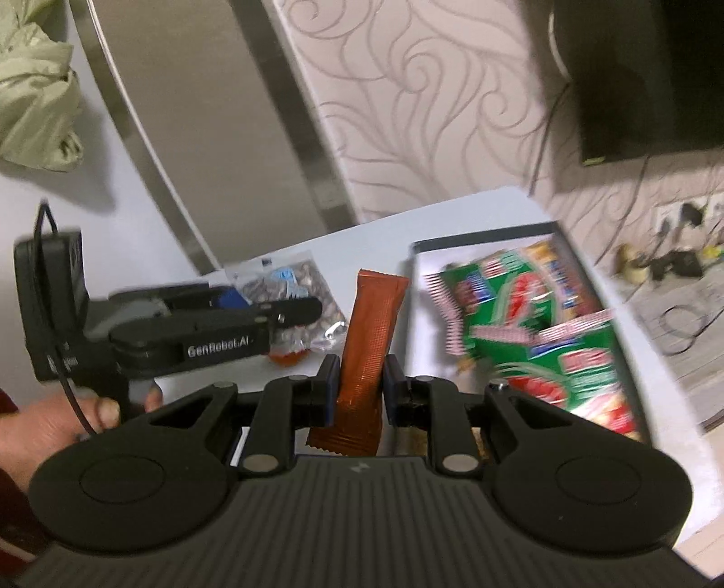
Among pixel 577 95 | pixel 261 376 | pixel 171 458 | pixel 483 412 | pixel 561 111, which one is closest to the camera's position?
pixel 171 458

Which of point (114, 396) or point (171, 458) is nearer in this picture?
point (171, 458)

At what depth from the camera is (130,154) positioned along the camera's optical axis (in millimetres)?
548

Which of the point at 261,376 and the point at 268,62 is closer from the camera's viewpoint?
the point at 261,376

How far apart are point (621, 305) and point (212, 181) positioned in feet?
2.216

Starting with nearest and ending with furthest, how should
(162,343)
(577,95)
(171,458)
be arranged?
(171,458), (162,343), (577,95)

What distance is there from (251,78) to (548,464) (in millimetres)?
612

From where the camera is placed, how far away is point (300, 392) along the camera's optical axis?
9.7 centimetres

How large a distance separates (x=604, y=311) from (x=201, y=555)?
0.906ft

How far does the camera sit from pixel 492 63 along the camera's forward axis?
47.8 centimetres

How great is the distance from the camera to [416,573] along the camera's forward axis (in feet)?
0.105

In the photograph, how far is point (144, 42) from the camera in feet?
1.362

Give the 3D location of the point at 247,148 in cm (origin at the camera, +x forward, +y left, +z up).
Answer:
(55.8, 20.3, 24.7)

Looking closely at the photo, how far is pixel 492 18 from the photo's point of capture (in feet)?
1.394

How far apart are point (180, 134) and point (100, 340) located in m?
0.568

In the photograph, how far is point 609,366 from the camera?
0.155m

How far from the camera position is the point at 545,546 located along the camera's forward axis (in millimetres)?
33

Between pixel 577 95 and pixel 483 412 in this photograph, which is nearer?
pixel 483 412

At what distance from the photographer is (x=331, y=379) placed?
0.108m

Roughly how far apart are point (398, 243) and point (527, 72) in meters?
0.416

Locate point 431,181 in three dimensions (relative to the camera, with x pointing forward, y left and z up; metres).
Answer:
(0.632, -0.141, 0.202)

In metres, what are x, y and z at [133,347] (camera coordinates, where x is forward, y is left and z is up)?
(0.120, 0.097, -0.027)

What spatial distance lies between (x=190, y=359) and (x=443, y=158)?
58.9 centimetres
